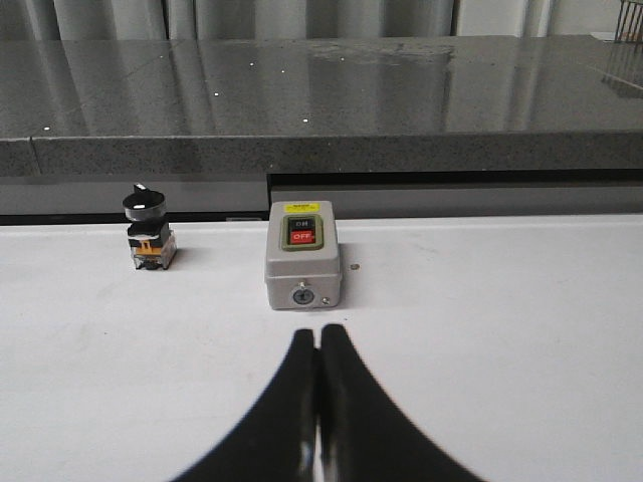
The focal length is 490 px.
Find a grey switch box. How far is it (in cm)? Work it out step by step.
Location: (302, 254)
Endpoints: (265, 255), (340, 255)
Size in the image = 340 - 265 = 75 px
True size ≈ 5.7 cm
Depth = focal length * true size / size in the image = 490 * 5.7 / 75 = 37.2 cm
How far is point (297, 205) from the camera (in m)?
0.443
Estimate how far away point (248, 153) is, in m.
0.481
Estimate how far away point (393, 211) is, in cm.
53.1
